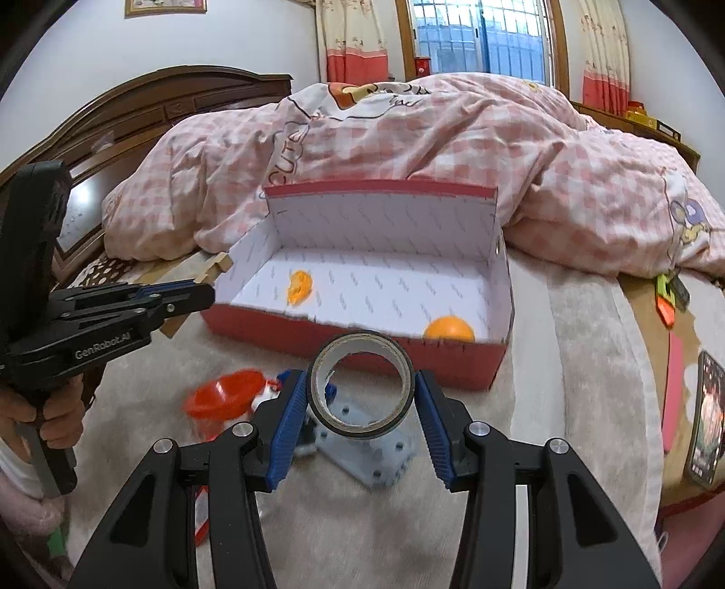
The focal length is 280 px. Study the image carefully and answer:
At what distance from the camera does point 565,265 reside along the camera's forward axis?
10.41 inches

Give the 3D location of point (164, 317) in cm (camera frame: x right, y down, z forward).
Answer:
(-11.8, 0.8, 13.5)

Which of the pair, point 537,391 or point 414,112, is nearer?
point 537,391

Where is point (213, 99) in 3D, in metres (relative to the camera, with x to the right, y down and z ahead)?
(-0.806, -1.103, 1.030)

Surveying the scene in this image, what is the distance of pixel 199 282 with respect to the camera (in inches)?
6.93

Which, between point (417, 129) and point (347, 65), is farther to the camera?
point (347, 65)

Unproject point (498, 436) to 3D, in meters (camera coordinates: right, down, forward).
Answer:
(0.040, 0.039, 0.069)

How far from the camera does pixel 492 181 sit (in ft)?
0.84

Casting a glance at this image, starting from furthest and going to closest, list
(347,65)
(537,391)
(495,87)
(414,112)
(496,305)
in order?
(347,65) → (495,87) → (414,112) → (496,305) → (537,391)

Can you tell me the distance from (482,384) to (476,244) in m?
0.16

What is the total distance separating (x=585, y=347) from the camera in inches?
7.27

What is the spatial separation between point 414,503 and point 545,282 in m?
0.26

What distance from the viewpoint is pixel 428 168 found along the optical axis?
0.894ft

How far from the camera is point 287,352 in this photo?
232 mm

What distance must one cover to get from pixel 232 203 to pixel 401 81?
8.460 ft

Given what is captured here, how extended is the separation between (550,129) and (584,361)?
0.28 metres

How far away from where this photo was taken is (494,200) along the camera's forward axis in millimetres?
238

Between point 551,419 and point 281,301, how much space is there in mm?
269

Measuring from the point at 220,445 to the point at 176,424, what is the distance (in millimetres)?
185

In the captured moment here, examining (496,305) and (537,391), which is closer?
(537,391)

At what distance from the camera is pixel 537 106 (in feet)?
1.33

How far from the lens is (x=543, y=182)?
0.23 m

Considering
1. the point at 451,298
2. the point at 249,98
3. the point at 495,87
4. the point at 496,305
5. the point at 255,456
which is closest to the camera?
the point at 255,456
